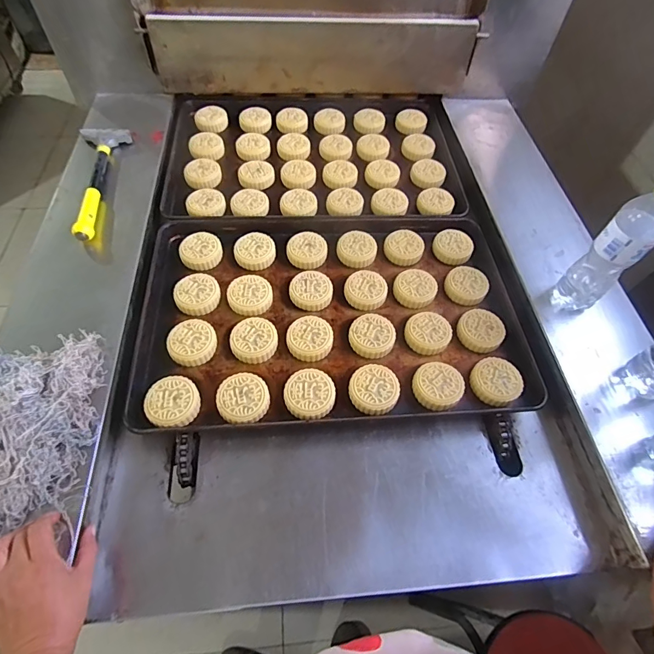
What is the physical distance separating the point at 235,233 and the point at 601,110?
1.472 metres

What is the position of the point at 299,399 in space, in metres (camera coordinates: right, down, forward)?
(-0.038, 0.101, 0.576)

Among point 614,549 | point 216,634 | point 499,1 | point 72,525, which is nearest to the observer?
point 72,525

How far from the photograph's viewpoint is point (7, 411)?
1.567ft

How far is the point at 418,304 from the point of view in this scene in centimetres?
69.8

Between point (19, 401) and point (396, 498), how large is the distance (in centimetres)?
48.4

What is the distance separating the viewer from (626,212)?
0.547m

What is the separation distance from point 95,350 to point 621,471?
28.52 inches

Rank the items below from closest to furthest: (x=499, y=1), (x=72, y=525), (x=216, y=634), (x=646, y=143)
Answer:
(x=72, y=525) → (x=499, y=1) → (x=216, y=634) → (x=646, y=143)

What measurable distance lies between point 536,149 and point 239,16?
2.290ft

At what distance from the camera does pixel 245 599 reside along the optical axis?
1.576ft

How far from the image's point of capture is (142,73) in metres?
0.926

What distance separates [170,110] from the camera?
3.023ft

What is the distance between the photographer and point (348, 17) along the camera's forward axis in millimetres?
854

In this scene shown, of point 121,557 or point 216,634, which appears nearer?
point 121,557

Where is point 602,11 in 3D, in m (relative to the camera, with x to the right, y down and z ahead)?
(0.948, -1.085, 1.410)

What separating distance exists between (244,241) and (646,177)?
136.9 centimetres

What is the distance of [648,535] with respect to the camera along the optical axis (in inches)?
19.42

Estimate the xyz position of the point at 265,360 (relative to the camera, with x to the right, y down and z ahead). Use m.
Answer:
(-0.093, 0.051, 0.627)

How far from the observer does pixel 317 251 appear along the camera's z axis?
735 millimetres

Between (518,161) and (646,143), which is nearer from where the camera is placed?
(518,161)

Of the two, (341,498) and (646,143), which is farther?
(646,143)

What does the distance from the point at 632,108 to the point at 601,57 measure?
242 mm
